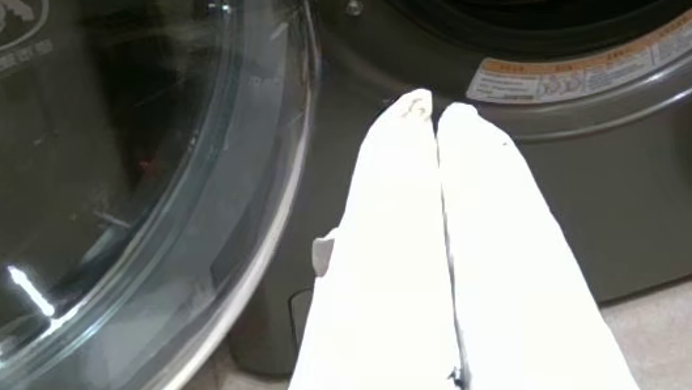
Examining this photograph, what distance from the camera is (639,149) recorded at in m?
0.785

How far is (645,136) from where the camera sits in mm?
774

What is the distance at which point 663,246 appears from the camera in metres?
0.902

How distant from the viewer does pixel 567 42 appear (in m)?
0.722

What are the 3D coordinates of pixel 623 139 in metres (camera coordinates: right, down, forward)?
(0.251, -0.051, 0.767)

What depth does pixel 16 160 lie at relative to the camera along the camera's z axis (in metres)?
0.631

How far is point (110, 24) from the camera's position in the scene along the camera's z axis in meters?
0.601

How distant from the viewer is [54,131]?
0.618 m

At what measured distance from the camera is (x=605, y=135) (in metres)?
0.756

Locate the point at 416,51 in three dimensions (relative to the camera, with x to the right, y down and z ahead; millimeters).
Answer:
(57, -115, 675)

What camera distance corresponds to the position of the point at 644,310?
3.083 feet

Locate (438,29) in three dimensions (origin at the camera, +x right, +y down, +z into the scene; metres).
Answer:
(0.073, -0.131, 0.668)
